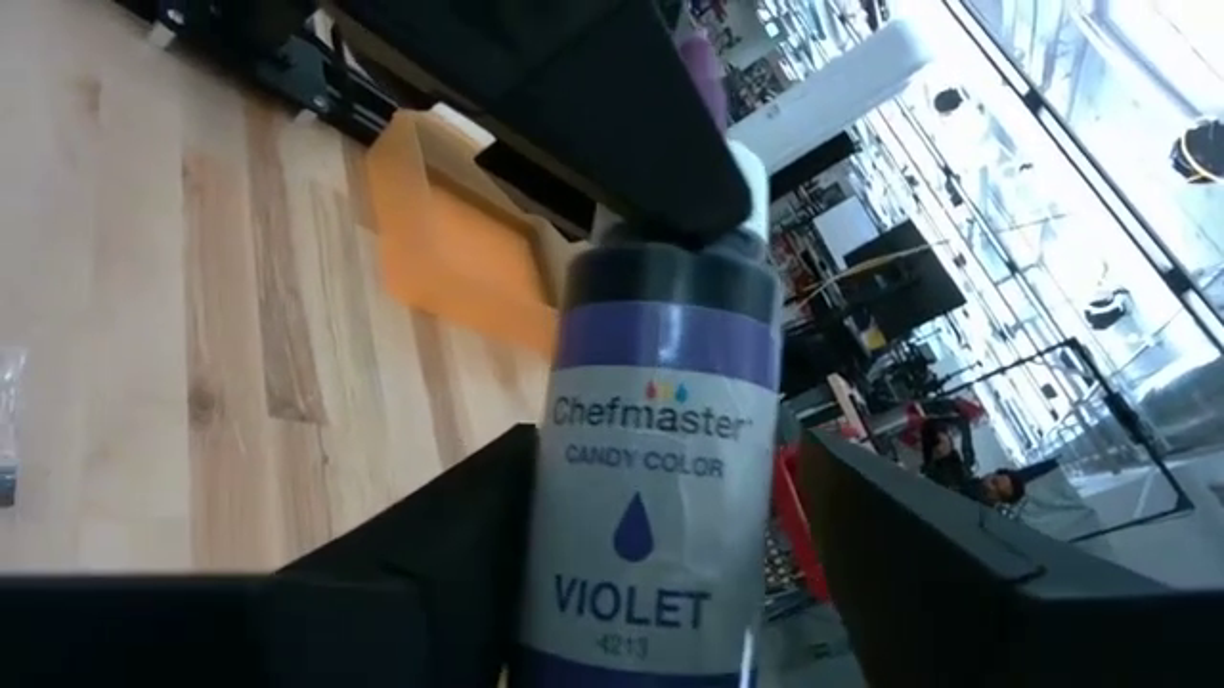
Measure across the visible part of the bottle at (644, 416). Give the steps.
Real size ≈ 3.2 cm
Opposite edges: (547, 406), (774, 430)
Size in pixels = √((774 − 547)² + (430 − 406)²) = 228 px
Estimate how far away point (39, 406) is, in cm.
27.0
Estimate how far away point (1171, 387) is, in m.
3.693
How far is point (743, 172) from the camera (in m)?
0.086
